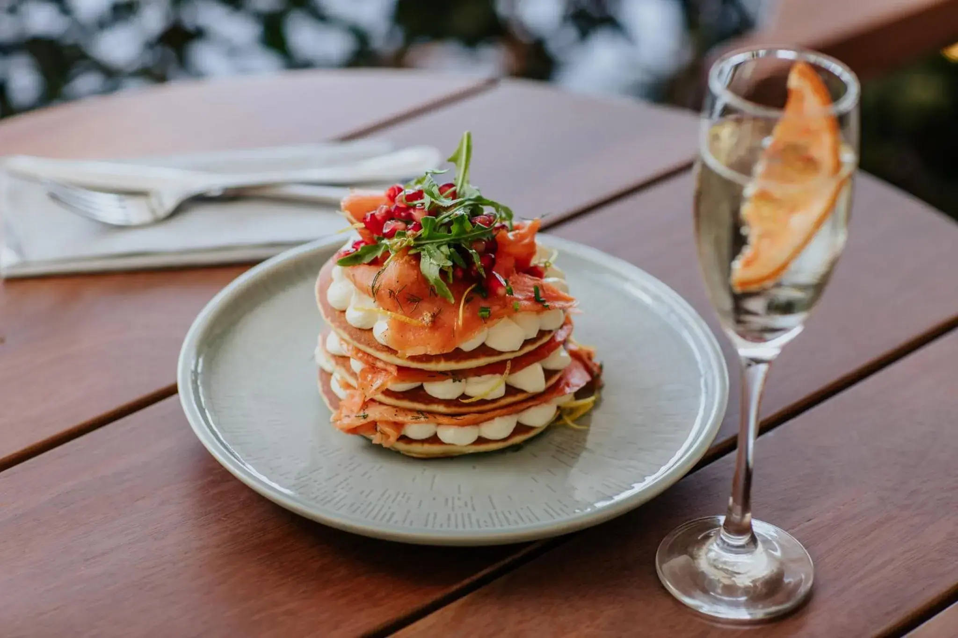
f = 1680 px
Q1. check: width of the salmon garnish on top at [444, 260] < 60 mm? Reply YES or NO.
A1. NO

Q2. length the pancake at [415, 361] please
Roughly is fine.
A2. 96 mm

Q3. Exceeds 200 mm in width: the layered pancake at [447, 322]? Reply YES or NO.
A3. NO

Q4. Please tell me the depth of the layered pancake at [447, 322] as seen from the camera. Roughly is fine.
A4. 730 mm

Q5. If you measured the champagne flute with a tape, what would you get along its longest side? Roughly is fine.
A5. 211 mm

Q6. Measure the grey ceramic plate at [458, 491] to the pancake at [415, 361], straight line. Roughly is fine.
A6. 60 mm

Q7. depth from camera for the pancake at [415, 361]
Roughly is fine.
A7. 736 mm

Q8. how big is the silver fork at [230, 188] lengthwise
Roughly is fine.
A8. 215 mm

